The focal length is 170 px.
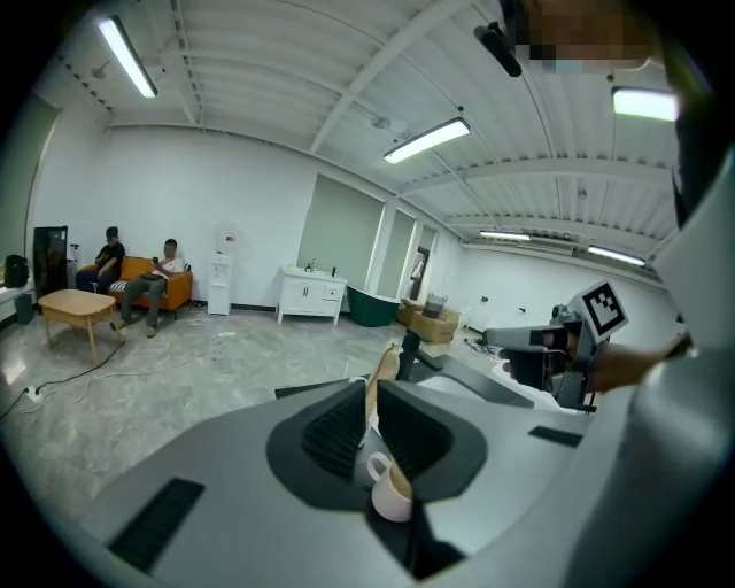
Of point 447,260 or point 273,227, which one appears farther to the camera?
point 447,260

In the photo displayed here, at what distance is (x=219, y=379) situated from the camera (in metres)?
1.075

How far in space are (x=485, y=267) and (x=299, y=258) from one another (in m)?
4.904

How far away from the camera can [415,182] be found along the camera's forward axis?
2937mm

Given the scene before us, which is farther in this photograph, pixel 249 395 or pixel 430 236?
pixel 430 236

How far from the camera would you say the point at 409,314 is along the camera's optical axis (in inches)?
145.24

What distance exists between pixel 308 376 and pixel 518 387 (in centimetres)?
176.9

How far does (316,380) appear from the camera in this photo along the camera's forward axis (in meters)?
1.482

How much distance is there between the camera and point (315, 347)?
204.3 cm

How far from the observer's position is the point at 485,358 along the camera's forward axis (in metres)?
2.845

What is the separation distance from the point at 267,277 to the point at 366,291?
6.632 feet

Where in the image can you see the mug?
[391, 488]

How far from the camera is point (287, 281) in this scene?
234.1 cm

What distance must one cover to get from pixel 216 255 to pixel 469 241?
20.109 ft

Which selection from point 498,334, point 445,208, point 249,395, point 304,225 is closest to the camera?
point 498,334

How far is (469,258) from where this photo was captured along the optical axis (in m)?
4.907

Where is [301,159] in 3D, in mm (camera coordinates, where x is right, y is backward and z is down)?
(-1105, -2342, -2292)

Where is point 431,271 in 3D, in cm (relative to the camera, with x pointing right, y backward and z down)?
(176.2, -461.6, -68.0)
